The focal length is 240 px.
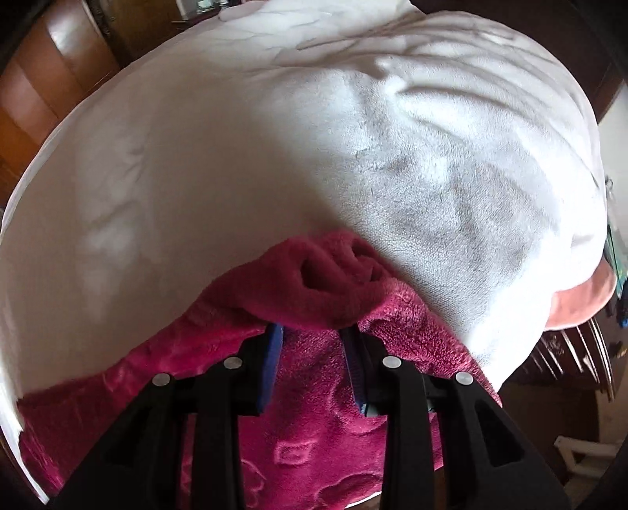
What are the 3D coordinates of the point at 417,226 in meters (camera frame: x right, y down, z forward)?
(0.063, -0.017, 0.135)

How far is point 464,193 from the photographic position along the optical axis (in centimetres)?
13.3

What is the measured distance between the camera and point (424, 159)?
13.9 cm

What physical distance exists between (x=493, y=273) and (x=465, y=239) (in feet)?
0.10

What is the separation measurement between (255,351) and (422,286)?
0.10 metres

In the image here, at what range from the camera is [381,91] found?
5.83 inches

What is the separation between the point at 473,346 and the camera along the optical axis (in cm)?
11.8

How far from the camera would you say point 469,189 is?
0.13 meters

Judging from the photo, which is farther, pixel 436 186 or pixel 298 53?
pixel 298 53

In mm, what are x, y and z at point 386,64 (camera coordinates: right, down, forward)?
(64, -163, 151)

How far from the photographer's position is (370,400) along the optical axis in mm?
64

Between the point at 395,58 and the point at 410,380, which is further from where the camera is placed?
the point at 395,58

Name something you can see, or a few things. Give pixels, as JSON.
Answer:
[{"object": "pink pillow", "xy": [581, 298]}]

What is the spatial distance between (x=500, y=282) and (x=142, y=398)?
0.619 ft

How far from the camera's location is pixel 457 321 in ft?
0.39

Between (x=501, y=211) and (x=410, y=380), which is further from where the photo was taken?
(x=501, y=211)

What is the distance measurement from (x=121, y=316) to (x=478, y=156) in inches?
12.50

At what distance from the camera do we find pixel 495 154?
0.443ft
